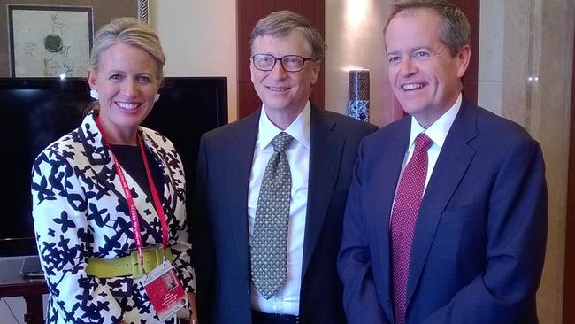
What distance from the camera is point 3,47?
9.27 feet

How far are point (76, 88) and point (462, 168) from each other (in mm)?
1822

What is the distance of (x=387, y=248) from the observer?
5.59 feet

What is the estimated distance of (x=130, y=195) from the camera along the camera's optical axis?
1.75m

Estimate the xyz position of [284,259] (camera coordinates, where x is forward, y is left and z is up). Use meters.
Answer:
(1.86, 0.01, -0.32)

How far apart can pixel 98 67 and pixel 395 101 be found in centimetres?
227

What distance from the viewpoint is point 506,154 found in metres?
1.54

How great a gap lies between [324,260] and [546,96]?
198cm

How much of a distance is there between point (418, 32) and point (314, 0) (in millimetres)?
1725

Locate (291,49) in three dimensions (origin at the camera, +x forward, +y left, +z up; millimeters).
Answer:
(1919, -13, 379)

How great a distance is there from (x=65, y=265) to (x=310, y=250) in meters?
0.75

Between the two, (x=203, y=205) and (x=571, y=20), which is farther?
(x=571, y=20)

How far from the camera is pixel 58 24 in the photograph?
2.89 metres

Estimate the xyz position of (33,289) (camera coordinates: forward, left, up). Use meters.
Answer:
(2.50, 1.11, -0.56)

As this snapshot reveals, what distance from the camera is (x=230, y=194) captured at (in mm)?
1948

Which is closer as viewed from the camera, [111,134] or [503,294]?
[503,294]

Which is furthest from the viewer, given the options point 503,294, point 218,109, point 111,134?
point 218,109

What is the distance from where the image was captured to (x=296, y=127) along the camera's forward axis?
198 cm

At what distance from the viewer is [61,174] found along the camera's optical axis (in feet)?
5.36

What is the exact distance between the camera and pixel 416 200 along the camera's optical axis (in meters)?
1.68

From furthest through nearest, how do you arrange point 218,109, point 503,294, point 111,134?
point 218,109
point 111,134
point 503,294

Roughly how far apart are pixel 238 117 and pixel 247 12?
22.6 inches
